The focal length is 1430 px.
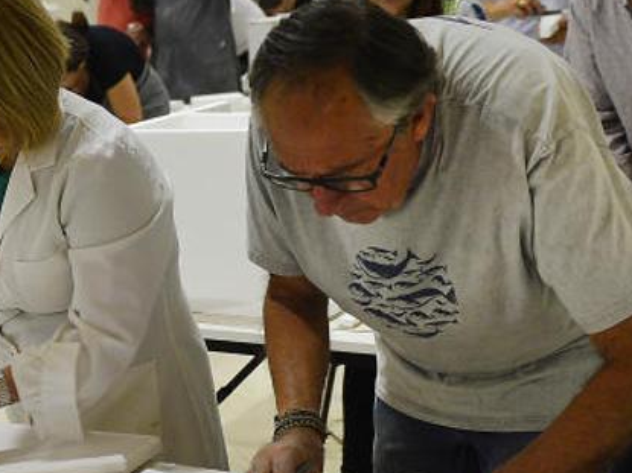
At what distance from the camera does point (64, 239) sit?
6.82 feet

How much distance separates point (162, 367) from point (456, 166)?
747 mm

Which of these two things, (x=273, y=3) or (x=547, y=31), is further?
(x=273, y=3)

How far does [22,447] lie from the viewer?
6.42ft

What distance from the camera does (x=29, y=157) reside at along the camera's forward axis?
2.05 metres

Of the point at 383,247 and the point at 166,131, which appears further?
the point at 166,131

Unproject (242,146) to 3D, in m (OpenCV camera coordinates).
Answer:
(-0.15, -0.18, 2.94)

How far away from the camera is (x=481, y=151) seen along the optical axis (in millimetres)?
1632

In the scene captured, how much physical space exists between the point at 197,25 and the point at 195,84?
30 centimetres

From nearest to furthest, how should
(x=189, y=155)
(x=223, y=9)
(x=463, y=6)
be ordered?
(x=189, y=155)
(x=463, y=6)
(x=223, y=9)

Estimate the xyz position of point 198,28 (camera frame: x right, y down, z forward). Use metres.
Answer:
(-0.59, -1.06, 7.32)

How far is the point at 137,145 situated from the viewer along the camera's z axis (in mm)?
2127

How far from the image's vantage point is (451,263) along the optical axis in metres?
1.72

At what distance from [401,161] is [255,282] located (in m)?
1.50

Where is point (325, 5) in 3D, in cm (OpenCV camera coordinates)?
(1, -24, 151)

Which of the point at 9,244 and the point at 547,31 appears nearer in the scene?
the point at 9,244

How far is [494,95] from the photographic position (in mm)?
1622

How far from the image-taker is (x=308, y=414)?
1.79 m

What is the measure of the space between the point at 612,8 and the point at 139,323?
5.01 ft

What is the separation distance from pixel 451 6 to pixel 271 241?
218cm

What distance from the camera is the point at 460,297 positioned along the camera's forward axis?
175cm

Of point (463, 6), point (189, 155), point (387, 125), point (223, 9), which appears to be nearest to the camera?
point (387, 125)

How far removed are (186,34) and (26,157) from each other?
5358mm
